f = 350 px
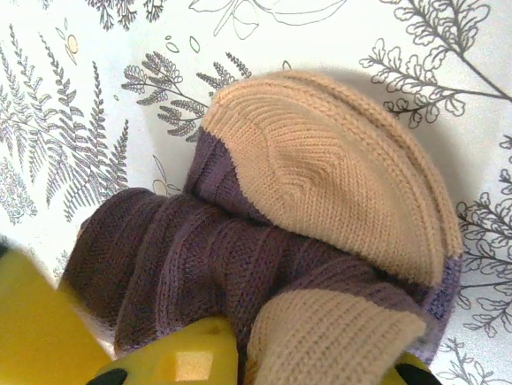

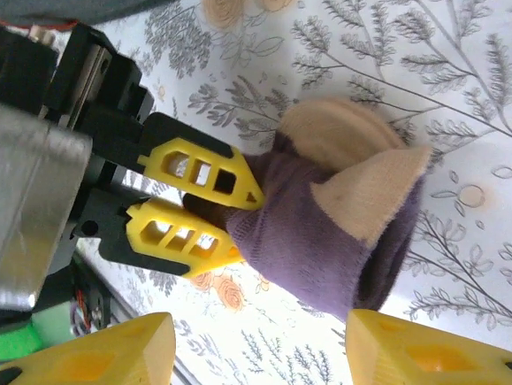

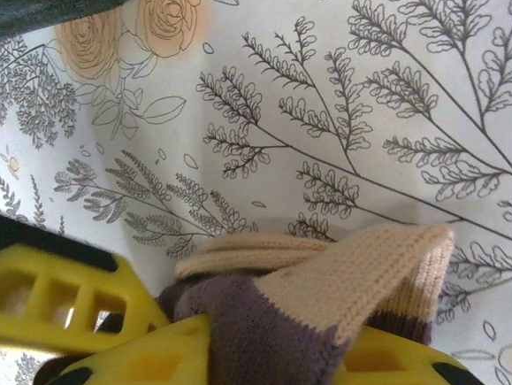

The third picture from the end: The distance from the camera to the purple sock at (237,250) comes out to 0.090 m.
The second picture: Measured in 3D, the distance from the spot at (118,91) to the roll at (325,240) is 0.108 m.
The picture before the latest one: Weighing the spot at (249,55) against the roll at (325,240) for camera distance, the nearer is the roll at (325,240).
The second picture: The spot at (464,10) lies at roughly 0.125 m from the camera.
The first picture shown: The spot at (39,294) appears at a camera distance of 0.073 m.
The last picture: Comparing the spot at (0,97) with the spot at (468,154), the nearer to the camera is the spot at (468,154).
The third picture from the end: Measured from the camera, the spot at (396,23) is 0.075 m away.
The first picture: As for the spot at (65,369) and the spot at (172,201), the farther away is the spot at (172,201).
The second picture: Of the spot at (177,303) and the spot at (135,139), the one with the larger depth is the spot at (177,303).
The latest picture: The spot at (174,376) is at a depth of 0.060 m.
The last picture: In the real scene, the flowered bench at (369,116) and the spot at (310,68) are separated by 0.021 m, point to point.
